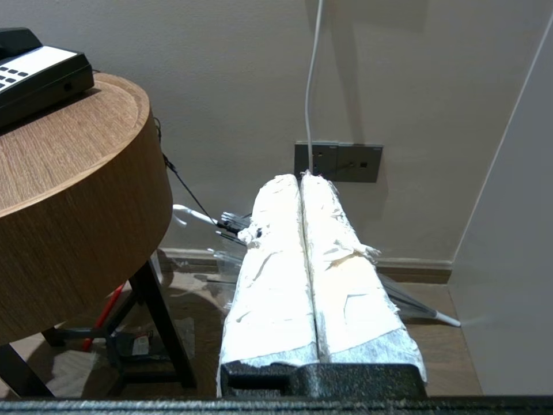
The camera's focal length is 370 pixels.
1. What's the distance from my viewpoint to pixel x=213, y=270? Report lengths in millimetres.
The camera is 1020 millimetres from pixel x=213, y=270.
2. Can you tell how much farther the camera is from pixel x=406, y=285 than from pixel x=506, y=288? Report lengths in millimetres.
292 millimetres farther.
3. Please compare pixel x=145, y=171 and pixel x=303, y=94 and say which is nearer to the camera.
Pixel x=145, y=171 is in front.
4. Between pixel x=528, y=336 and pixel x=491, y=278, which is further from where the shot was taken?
Farther: pixel x=491, y=278
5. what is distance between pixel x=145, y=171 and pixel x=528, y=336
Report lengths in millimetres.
Close to 660 millimetres.
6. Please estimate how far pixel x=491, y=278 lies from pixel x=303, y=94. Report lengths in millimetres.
That's roughly 523 millimetres.
